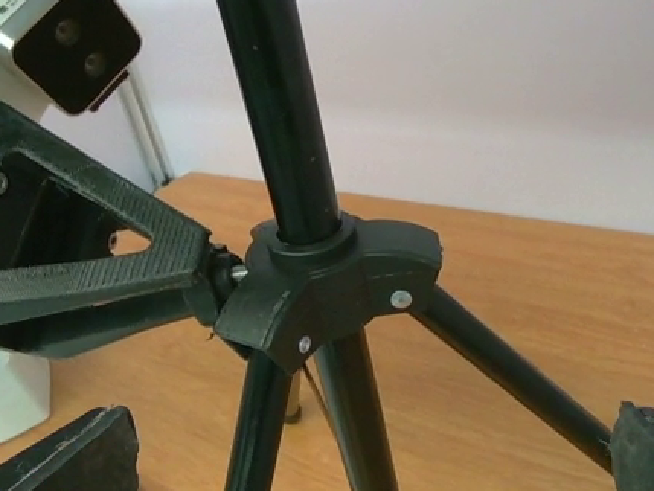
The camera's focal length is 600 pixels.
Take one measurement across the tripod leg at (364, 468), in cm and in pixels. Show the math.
Physical span ≈ 1.7 cm
Edge pixels: (346, 473), (392, 463)
Span in pixels = √((392 - 346)² + (473 - 463)²) = 47 px
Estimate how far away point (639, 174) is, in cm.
59.2
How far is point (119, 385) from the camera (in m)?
0.543
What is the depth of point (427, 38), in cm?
63.6
